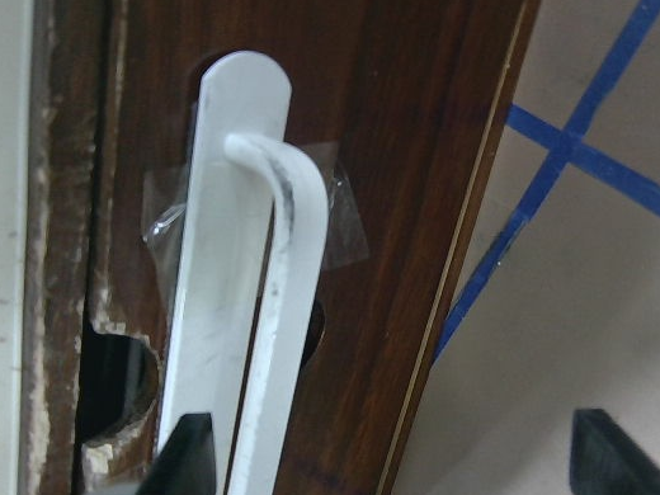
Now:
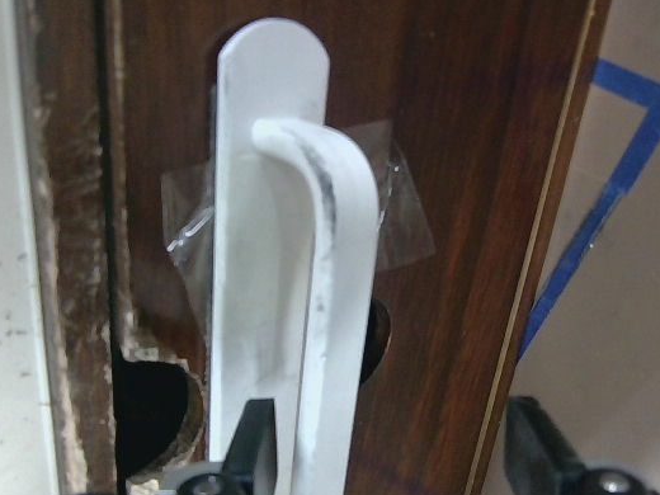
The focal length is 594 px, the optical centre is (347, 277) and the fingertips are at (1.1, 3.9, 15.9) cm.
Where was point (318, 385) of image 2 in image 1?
[267, 358]
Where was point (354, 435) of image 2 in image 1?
[290, 418]
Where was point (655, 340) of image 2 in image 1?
[547, 346]
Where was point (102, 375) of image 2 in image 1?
[73, 344]
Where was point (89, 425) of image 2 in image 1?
[56, 390]
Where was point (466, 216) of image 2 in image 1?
[395, 229]
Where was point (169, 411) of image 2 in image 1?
[128, 381]
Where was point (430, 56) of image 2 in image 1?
[373, 91]
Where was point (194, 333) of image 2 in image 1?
[158, 312]
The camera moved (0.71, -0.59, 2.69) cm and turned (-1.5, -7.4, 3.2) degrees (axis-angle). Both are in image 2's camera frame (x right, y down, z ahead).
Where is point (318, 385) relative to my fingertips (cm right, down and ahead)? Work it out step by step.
Same point in image 1: (267, 358)
Lens distortion: small
Without the rotation = (267, 358) rotated by (1.5, 7.4, -3.2) degrees = (348, 344)
Parallax in y = 344 - 385 = -41 px
Pixels from centre = 344 - 277 = 67 px
Depth = (focal length · move down - pixels from centre · move ahead) / parallax = (594 · (-0.59) - 67 · 2.69) / (-41) = (-350.46 - 180.23) / (-41) = -530.69 / (-41) = 12.9 cm
Right of the camera = (x - centre x) · depth / focal length = (318 - 347) · 12.9 / 594 = -0.6 cm
Down from the camera = (y - centre y) · depth / focal length = (385 - 277) · 12.9 / 594 = 2.3 cm
From the fingertips = (right, down, depth) - fingertips = (-0.6, 2.3, 12.9) - (1.1, 3.9, 15.9) = (-1.7, -1.6, -3.0) cm
Between the fingers? no
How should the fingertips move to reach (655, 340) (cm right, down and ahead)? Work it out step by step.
Same point in image 1: (547, 346)
Lens distortion: small
Without the rotation = (547, 346) rotated by (1.5, 7.4, -3.2) degrees = (640, 320)
Parallax in y = 320 - 340 = -20 px
Pixels from centre = 320 - 277 = 43 px
Depth = (focal length · move down - pixels from centre · move ahead) / parallax = (594 · (-0.59) - 43 · 2.69) / (-20) = (-350.46 - 115.67) / (-20) = -466.13 / (-20) = 23.3 cm
Right of the camera = (x - centre x) · depth / focal length = (655 - 347) · 23.3 / 594 = 12.1 cm
Down from the camera = (y - centre y) · depth / focal length = (340 - 277) · 23.3 / 594 = 2.5 cm
From the fingertips = (right, down, depth) - fingertips = (12.1, 2.5, 23.3) - (1.1, 3.9, 15.9) = (11.0, -1.4, 7.4) cm
Between the fingers? no
